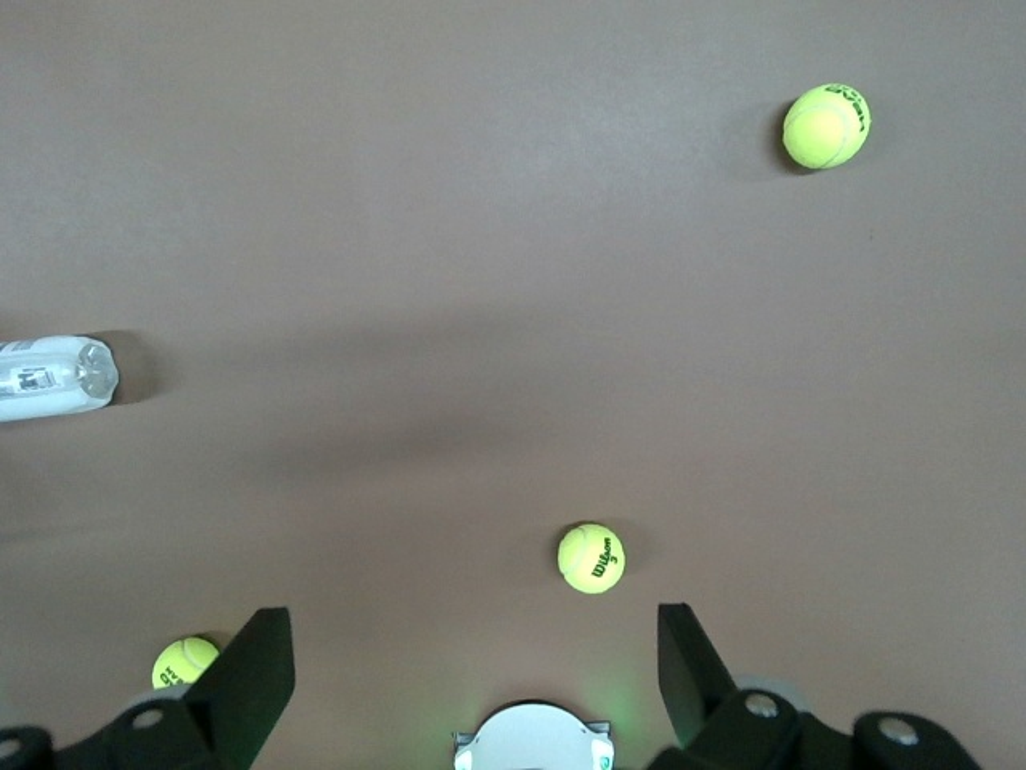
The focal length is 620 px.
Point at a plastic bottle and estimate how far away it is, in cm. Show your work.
Pixel: (48, 377)
Edges: (52, 338), (62, 414)
Size in the image = sqrt((62 - 52)^2 + (414 - 338)^2) = 77 px
Physical size ≈ 7.0 cm
Depth = focal length * physical size / size in the image = 620 * 7.0 / 77 = 56.4 cm
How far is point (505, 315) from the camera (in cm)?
60.1
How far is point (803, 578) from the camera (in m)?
0.671
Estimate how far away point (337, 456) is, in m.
0.642
